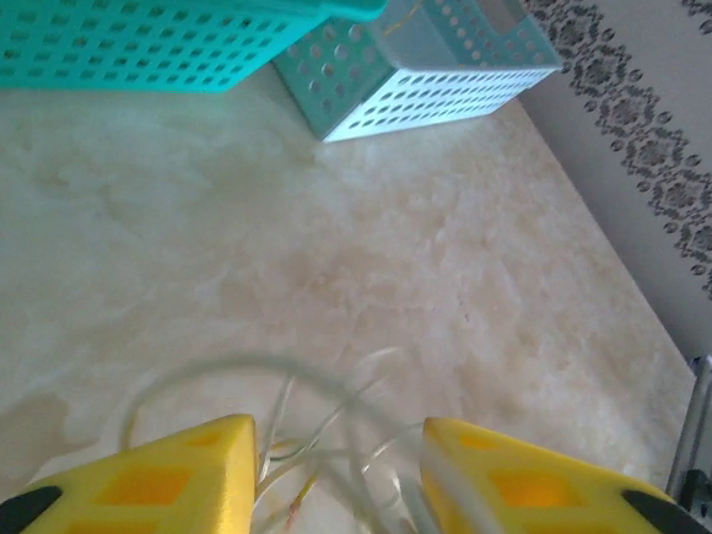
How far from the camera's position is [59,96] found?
0.222 m

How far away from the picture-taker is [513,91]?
0.454 meters

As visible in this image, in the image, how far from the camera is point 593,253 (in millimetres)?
533

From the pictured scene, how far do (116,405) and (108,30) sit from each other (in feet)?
0.482

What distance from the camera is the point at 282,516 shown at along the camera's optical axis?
8.10 inches

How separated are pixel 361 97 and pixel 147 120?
122 mm

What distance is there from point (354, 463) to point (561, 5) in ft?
2.015

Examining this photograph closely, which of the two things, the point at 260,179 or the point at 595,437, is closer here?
the point at 260,179

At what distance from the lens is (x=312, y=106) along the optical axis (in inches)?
12.41

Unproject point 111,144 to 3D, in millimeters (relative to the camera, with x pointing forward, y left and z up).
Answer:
(228, 119, 60)

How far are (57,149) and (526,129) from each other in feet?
1.633

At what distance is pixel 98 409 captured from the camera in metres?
0.179

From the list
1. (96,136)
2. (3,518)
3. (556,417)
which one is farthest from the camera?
(556,417)

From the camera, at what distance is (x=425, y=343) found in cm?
30.8

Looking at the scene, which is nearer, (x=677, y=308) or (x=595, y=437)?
(x=595, y=437)

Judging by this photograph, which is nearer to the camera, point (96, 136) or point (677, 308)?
point (96, 136)

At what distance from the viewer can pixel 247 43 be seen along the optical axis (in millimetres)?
231

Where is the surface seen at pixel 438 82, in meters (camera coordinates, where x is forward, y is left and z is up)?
(0.314, -0.054, 0.119)

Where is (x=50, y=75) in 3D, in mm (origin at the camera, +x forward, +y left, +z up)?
(204, 134, 84)

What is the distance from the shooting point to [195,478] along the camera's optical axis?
2.65 inches

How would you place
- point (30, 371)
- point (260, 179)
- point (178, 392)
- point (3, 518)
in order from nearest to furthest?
point (3, 518) → point (30, 371) → point (178, 392) → point (260, 179)

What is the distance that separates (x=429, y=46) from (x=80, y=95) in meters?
0.363

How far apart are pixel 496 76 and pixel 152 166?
0.262 m
